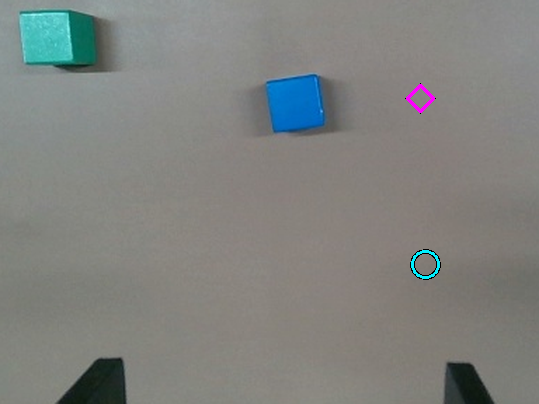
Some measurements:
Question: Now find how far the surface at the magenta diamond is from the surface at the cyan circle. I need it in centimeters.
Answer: ~17.8 centimetres

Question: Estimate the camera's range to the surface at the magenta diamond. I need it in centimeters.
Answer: It's 54.2 centimetres away.

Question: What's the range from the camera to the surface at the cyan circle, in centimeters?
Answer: Depth: 57.7 centimetres.

